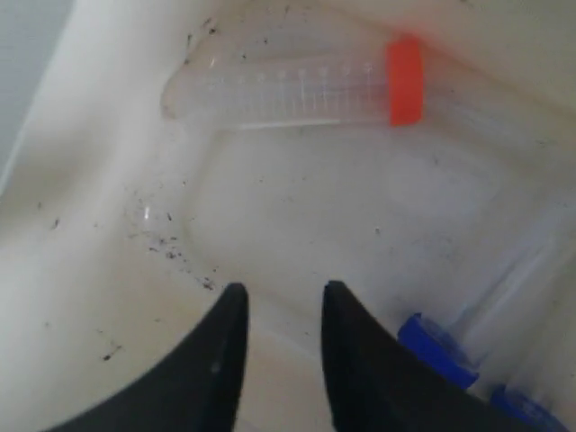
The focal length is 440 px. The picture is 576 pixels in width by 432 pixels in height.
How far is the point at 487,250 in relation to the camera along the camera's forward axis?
0.663 ft

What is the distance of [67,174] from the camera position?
167 millimetres

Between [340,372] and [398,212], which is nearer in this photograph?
[340,372]

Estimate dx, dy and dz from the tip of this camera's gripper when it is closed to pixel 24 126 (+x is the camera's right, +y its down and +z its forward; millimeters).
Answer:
(-78, -53, 15)

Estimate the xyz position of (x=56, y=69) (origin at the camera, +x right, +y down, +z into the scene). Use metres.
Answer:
(-0.069, -0.038, 0.134)

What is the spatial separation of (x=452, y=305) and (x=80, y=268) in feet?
0.558

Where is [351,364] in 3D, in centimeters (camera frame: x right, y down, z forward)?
(1.2, 3.2, 8.6)

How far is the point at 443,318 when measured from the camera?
20.9 centimetres

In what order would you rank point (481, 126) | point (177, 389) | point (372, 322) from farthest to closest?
point (481, 126), point (372, 322), point (177, 389)

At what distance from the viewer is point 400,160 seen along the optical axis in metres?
0.204

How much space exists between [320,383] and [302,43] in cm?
16.6

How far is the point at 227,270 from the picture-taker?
226 mm

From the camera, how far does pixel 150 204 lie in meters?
0.228

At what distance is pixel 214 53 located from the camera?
20.9 centimetres

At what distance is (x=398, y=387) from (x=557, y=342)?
6.70 inches

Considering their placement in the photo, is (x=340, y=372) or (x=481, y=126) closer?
(x=340, y=372)

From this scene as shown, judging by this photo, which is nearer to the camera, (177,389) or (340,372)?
(177,389)

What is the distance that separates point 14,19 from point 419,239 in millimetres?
173

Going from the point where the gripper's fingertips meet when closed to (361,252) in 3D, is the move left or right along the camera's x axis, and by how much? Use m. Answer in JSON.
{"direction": "right", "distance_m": 0.036}

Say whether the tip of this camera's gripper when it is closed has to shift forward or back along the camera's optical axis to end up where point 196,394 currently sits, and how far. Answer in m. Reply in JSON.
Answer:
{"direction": "back", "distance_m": 0.051}

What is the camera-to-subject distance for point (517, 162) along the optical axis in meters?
0.195

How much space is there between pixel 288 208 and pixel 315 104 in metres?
0.052

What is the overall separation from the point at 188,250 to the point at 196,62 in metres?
0.093

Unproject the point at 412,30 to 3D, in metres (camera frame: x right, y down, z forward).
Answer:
(0.051, -0.067, 0.180)

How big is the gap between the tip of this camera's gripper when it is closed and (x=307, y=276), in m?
0.099

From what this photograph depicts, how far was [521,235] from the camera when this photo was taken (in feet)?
0.652

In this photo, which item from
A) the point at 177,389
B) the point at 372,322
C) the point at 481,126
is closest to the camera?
the point at 177,389
